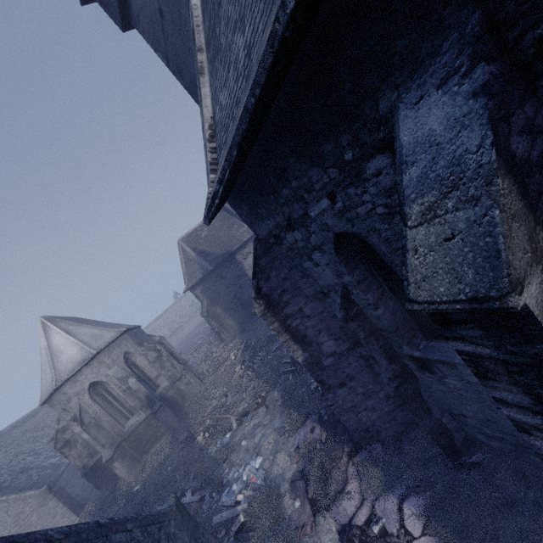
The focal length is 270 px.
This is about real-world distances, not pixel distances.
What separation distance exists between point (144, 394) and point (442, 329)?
19814mm

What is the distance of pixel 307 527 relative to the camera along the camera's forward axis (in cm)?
659

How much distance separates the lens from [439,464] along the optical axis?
17.6ft

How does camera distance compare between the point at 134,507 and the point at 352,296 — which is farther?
the point at 134,507

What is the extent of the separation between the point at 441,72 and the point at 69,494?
2918 cm

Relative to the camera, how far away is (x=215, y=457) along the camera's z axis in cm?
1217

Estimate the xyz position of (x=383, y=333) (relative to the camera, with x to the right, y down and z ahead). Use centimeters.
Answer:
(207, 113, 500)

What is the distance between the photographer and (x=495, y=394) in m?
2.00

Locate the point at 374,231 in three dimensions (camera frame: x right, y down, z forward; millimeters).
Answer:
(1308, -511, 3445)

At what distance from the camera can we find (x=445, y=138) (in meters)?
1.76

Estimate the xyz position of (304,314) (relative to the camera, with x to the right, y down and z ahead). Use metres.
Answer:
(0.73, 0.96, 6.10)

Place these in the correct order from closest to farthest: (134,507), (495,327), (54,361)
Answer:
(495,327)
(134,507)
(54,361)

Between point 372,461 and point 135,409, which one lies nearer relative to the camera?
point 372,461

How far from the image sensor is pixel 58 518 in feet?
59.2

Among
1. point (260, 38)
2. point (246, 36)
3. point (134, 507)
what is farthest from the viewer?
point (134, 507)

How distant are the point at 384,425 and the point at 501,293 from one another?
657 cm

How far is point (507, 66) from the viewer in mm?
1645

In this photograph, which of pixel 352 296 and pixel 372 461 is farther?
pixel 372 461

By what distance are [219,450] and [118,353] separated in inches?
430

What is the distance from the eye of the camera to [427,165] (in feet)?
6.14

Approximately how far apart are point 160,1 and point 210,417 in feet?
58.2

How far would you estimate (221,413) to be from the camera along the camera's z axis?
580 inches

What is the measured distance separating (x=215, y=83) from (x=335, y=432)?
30.4ft
